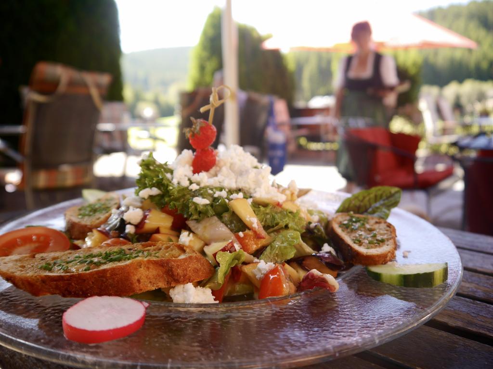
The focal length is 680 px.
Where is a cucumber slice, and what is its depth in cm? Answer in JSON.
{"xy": [410, 274], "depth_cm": 36.2}
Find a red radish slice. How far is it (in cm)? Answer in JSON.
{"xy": [103, 319], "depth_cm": 33.3}
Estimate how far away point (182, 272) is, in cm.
36.1
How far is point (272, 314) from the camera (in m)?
0.34
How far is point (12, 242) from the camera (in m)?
0.40
